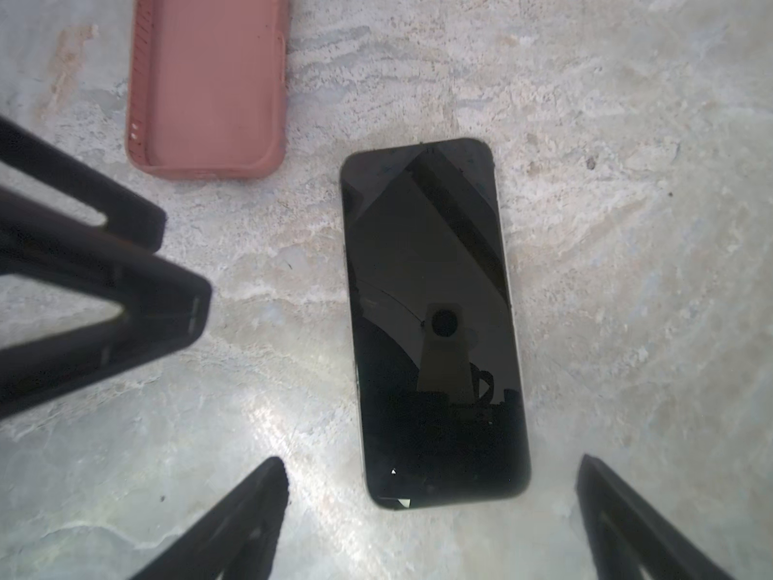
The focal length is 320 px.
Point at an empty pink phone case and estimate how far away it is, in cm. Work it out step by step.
Location: (209, 85)
Endpoints: (128, 87), (286, 91)
Span in pixels = sqrt((286 - 128)^2 + (91 - 87)^2) = 158 px
True span ≈ 7.8 cm
Distance = focal length * true span / span in pixels = 320 * 7.8 / 158 = 15.8 cm
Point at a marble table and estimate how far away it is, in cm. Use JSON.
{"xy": [697, 300], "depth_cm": 14.3}
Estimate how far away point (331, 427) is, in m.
0.149
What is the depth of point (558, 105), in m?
0.152
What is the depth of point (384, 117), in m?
0.157
